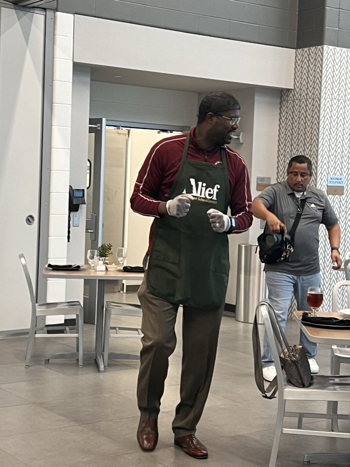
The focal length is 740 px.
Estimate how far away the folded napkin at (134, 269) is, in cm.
586.3
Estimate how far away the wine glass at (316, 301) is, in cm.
370.7
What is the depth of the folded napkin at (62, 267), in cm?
587.1
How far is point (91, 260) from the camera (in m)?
6.031
